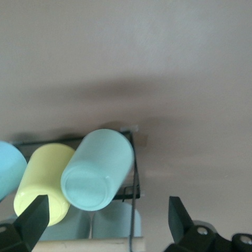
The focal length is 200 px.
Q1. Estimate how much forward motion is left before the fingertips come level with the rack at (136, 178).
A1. Along the tool axis, the rack at (136, 178) sits beyond the tool tip by 191 mm.

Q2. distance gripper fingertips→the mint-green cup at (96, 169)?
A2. The distance separating the mint-green cup at (96, 169) from the fingertips is 44 mm.

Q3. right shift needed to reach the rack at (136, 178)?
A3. Yes.

